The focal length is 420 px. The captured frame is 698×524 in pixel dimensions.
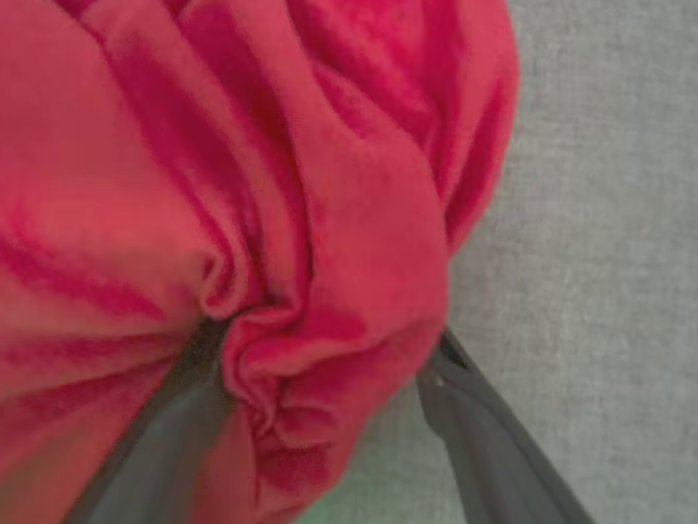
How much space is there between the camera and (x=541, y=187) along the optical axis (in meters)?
0.114

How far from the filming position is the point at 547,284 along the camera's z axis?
0.113 m

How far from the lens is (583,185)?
11.5 cm

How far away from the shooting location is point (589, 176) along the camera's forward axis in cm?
11.5

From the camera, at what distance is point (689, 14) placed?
12.0 cm

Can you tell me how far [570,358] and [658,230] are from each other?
43mm

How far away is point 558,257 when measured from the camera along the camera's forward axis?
0.113 m

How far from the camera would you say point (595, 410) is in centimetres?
11.1

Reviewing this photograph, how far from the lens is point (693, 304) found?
113 mm

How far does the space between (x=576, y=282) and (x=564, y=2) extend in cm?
8.2

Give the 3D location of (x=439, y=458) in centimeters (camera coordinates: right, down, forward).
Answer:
(2.3, 5.0, 10.9)

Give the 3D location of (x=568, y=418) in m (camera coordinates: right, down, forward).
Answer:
(0.056, 0.040, 0.110)

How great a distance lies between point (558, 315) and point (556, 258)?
0.59 inches

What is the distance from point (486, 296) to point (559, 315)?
20 mm

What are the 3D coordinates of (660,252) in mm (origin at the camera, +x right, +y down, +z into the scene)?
(83, -3, 114)

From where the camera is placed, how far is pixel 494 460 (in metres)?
0.066

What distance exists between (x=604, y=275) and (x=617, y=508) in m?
0.060

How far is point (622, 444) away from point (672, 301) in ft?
0.130
